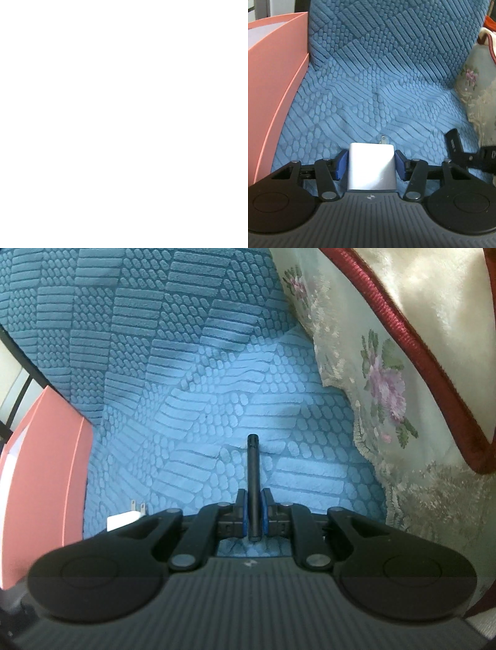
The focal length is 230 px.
Say which is more distant from the camera: the floral cushion seen at (387,397) or the spot at (322,395).
=> the spot at (322,395)
In this picture, how far from the camera is the spot at (180,302)? Roughly is fine.
=> roughly 222 millimetres
The slim black pen-like rod seen at (253,483) nearer to the lens than the spot at (381,273)? Answer yes or no.
=> no
What distance separates the spot at (308,257) from the camera? Roughly is fine.
=> roughly 144 millimetres
the camera and the spot at (433,403) less than 30 millimetres apart? Answer yes or no.
=> no
How far from the floral cushion seen at (387,397) is the slim black pen-like rod seen at (253,483)? Roughly is fine.
=> roughly 96 millimetres
